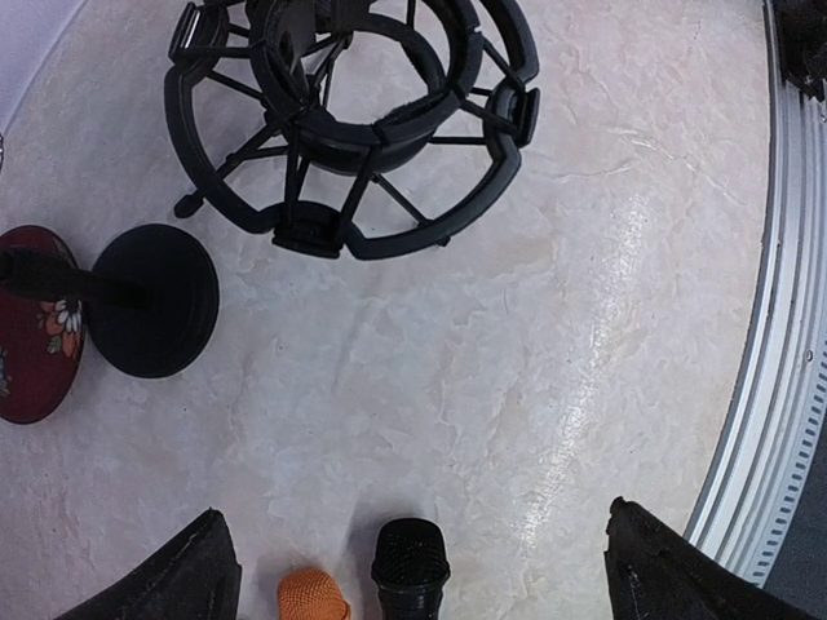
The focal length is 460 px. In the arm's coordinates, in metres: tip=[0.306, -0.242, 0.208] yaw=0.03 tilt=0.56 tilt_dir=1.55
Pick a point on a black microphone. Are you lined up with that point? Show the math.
Black microphone: at (411, 571)
Spot straight below the gripper: (410, 421)
Error right in the image ~ -0.002 m
Error up in the image ~ -0.089 m
Image right, in the arm's axes = (cos(yaw), sin(yaw)) = (cos(0.03), sin(0.03)) = (1.000, 0.030)
Image up, in the arm's axes = (-sin(yaw), cos(yaw)) = (-0.030, 1.000)
Move = error right * image right + error up * image up = -0.002 * (1.000, 0.030) + (-0.089) * (-0.030, 1.000) = (0.001, -0.089) m
Target = tip + move = (0.306, -0.242) + (0.001, -0.089) = (0.307, -0.331) m
Length of the move = sqrt(0.001**2 + (-0.089)**2) = 0.089 m
Lined up (within 0.02 m)? 0.089 >= 0.02, so no
